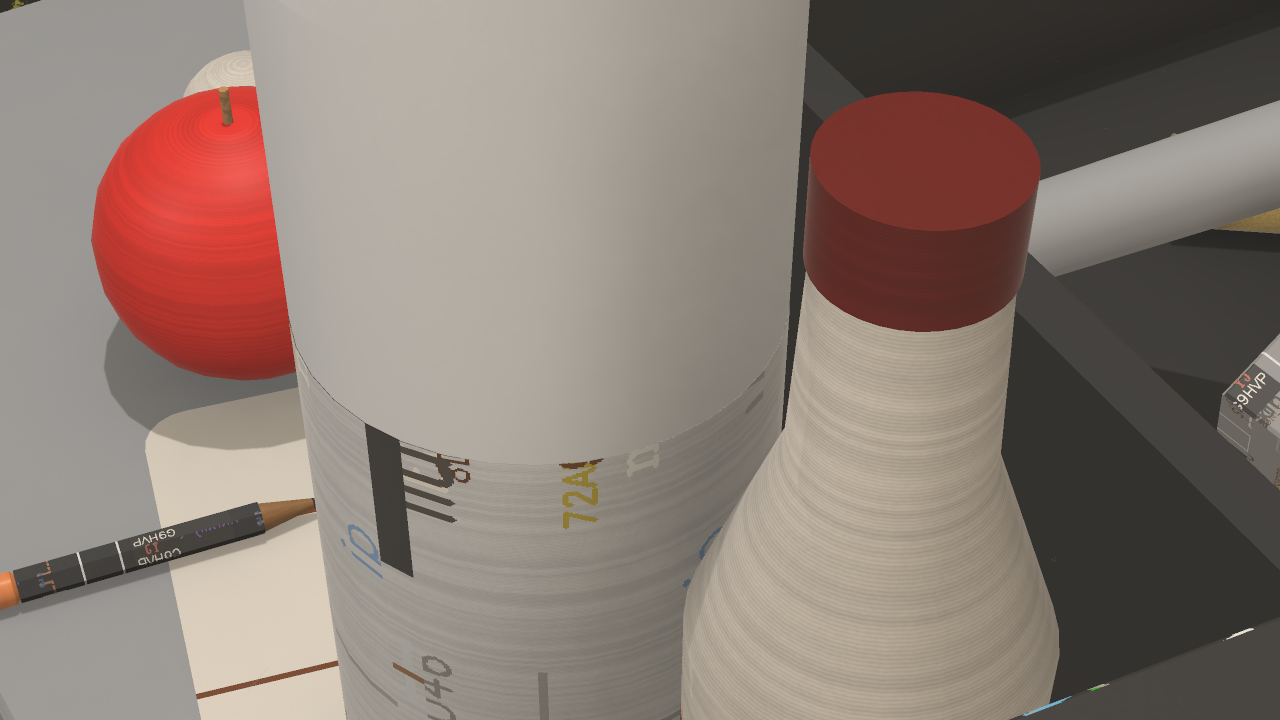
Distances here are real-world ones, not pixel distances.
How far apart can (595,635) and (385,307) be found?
3.11 inches

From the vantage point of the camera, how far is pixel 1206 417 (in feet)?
1.875

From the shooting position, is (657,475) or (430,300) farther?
(657,475)

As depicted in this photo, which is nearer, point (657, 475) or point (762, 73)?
point (762, 73)

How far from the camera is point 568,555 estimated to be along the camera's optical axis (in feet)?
1.179

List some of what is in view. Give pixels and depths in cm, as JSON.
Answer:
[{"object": "pencil", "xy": [146, 550], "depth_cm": 52.9}]

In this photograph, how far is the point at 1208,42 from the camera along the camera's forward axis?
2.303 ft

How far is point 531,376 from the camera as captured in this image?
0.331 m

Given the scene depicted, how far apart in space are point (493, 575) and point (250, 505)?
19.1 centimetres

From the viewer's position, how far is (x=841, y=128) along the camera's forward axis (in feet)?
0.931

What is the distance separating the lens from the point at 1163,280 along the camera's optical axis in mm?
613

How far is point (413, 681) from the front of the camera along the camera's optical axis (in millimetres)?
392

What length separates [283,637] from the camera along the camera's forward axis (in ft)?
1.700

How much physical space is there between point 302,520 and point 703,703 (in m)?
0.233

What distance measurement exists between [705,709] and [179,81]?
0.414m

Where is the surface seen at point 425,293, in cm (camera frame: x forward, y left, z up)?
(32.3, 3.2, 1.0)

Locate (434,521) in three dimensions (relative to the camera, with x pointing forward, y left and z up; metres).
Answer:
(0.358, 0.034, -0.027)

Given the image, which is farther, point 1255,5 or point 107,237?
point 1255,5
